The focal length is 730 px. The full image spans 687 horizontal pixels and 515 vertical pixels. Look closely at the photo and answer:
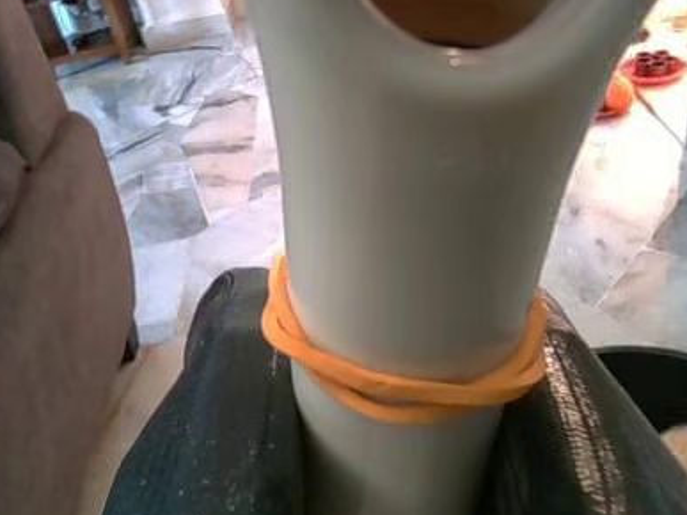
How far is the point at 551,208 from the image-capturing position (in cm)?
6.8

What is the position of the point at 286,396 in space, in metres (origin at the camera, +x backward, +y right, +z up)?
(-0.069, -0.005, -0.013)

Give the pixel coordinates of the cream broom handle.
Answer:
(412, 203)

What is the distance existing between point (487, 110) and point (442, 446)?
3.0cm

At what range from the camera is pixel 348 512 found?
73mm

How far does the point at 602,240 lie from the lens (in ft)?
4.373

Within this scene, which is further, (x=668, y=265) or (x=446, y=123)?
(x=668, y=265)

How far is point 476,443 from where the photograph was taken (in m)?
0.064

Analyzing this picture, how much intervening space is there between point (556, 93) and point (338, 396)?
37mm

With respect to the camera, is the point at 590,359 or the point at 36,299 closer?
the point at 590,359

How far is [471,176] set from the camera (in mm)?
70

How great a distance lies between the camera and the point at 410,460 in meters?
0.065

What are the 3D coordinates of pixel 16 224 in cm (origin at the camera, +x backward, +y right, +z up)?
(-86.1, -39.1, 4.0)

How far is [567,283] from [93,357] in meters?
0.780

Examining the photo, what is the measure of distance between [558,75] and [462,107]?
0.013 meters

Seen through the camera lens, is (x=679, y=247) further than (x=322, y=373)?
Yes

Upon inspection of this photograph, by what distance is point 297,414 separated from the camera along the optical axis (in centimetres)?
6.8

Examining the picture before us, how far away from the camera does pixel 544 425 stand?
6.5 cm
